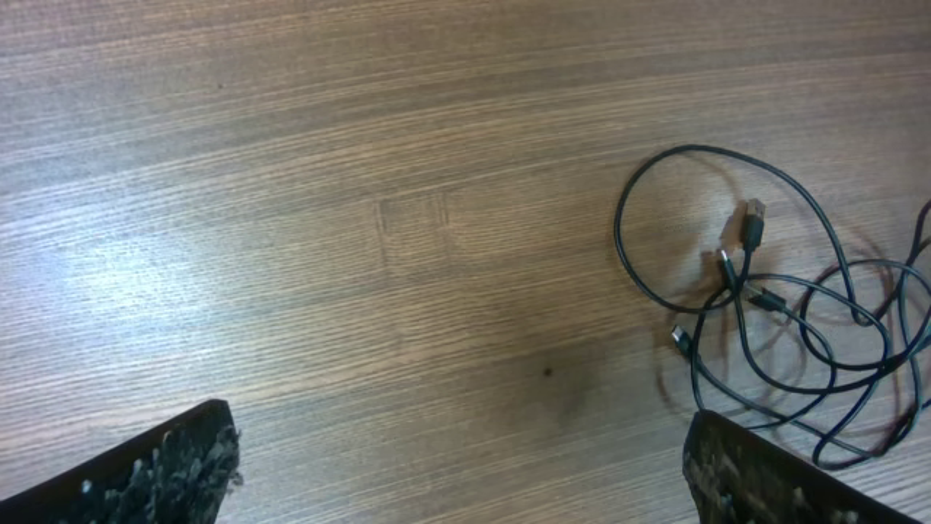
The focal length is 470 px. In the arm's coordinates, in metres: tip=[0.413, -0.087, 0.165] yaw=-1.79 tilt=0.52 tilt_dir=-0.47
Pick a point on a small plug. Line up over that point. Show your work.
Small plug: pixel (751, 235)
Going straight down, the gripper lands at: (419, 336)
Gap right in the image: about 0.209 m
Gap up in the image: about 0.064 m
Image right, in the arm's axes = (cos(yaw), sin(yaw)) = (cos(-1.79), sin(-1.79)) = (-0.217, -0.976)
Image up, in the arm's axes = (-sin(yaw), cos(yaw)) = (0.976, -0.217)
Move = gap right * image right + gap up * image up = 0.209 * (-0.217, -0.976) + 0.064 * (0.976, -0.217) = (0.017, -0.218) m
Target = tip + move = (0.413, -0.087) + (0.017, -0.218) = (0.430, -0.305) m
Distance to move = sqrt(0.017^2 + (-0.218)^2) = 0.219 m
Lined up before the move (within 0.02 m)? 0.219 >= 0.02, so no
